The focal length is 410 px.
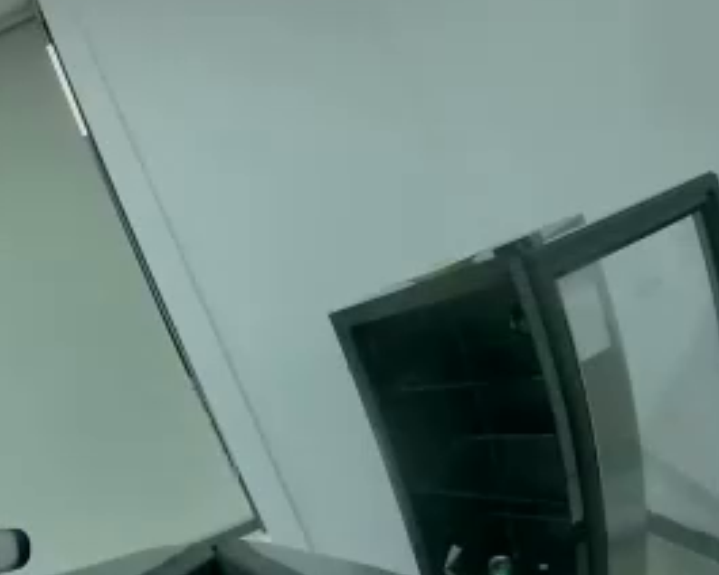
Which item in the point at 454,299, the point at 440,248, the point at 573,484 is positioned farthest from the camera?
the point at 440,248

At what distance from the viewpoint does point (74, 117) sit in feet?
3.673

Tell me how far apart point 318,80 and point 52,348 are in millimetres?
1198

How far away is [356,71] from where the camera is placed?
1.320m

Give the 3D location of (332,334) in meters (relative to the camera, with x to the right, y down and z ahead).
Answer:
(-0.074, 0.133, 1.167)

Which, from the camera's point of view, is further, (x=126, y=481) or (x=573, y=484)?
(x=126, y=481)

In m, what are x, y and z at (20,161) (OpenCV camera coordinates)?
(-1.077, -0.468, 1.040)

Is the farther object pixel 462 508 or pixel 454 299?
pixel 462 508

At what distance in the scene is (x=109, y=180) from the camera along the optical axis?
1.078m

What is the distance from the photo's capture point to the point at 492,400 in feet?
2.809

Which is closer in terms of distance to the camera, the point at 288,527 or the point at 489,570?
the point at 489,570

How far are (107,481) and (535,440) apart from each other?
118.0 cm

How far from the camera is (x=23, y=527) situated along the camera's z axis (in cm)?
88.4

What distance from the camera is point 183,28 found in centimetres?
115.6

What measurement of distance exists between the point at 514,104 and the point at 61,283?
4.666 feet

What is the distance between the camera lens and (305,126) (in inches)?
48.52

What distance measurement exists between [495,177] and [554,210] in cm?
27.4

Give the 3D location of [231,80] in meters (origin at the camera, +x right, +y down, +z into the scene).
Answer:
(-0.358, -0.654, 1.180)

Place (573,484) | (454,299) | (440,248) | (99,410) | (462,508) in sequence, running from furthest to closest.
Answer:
(440,248) > (99,410) > (462,508) > (454,299) > (573,484)

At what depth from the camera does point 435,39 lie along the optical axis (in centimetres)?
129.3

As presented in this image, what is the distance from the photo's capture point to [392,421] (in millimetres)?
770

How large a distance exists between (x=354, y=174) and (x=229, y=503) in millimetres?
1094

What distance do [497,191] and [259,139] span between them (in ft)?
2.534
